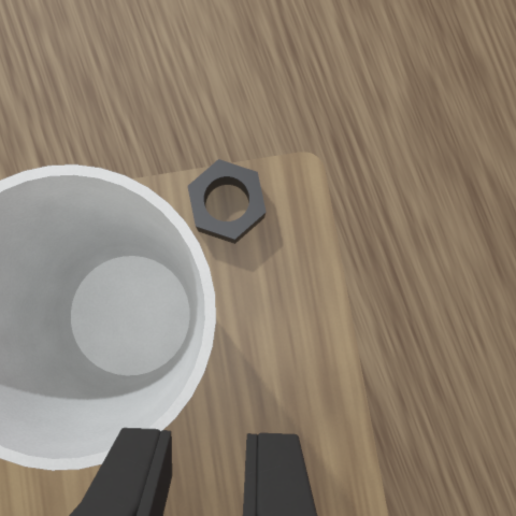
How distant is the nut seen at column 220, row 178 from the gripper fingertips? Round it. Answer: approx. 16 centimeters
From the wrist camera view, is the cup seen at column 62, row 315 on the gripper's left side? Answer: yes
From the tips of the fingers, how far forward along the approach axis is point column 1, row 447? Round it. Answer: approx. 3 centimeters
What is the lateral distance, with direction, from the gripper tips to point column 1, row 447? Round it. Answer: 6 centimeters to the left
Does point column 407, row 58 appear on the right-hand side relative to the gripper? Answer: yes
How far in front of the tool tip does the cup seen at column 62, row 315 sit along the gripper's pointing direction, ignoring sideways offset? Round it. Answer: approx. 13 centimeters
